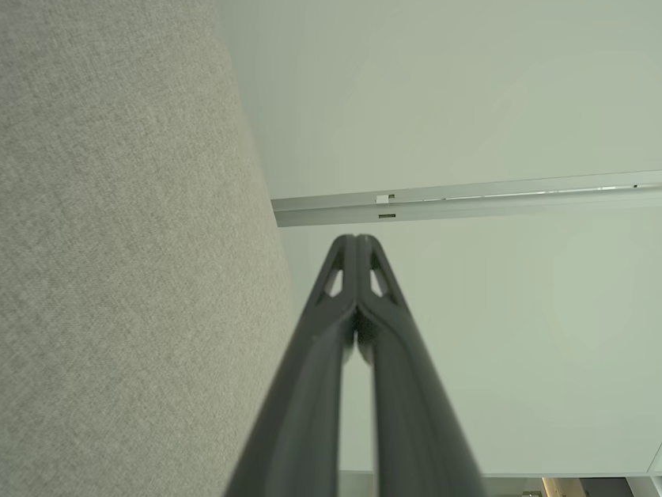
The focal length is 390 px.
Operator: Using depth, how far is the surface at (641, 461) from the surface at (23, 17) (m)? Round it.
Robot: roughly 1.64 meters
Operator: Give me the range from the camera to the surface at (38, 150). Answer in m. Round it.
Robot: roughly 0.15 meters
Operator: How far back from the lens is the surface at (23, 17) (m)? Round it.
Robot: roughly 0.14 meters
Operator: distance camera the surface at (167, 304)
Answer in m. Round it.
Robot: roughly 0.23 meters
Operator: Give the 3D distance separating the surface at (550, 68) and the surface at (38, 150). Answer in m. Round it.
Robot: roughly 0.67 meters
